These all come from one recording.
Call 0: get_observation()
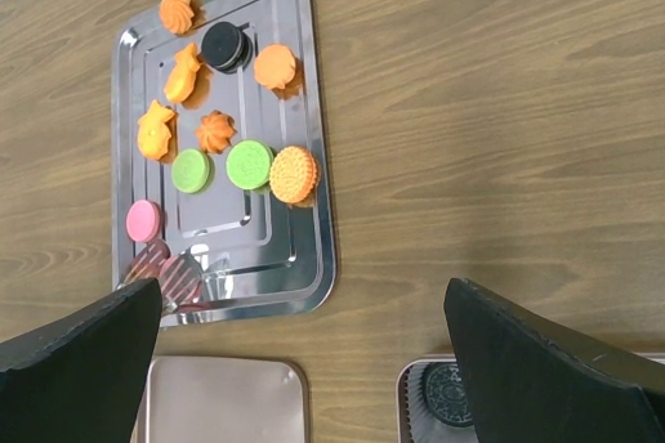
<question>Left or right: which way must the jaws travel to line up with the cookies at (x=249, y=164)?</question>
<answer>left</answer>
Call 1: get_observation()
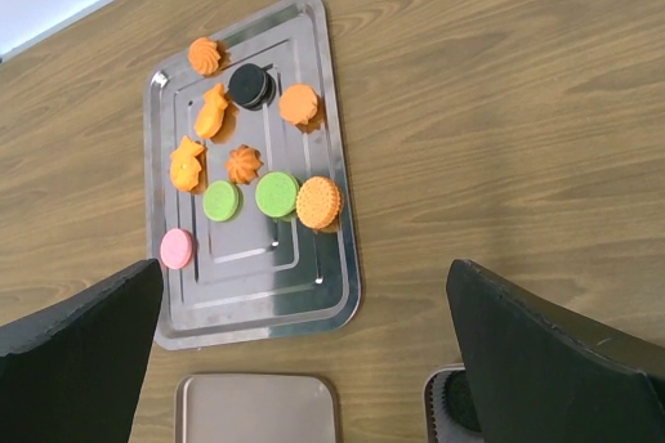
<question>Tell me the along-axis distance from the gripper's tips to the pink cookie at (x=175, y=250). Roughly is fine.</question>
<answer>25 cm</answer>
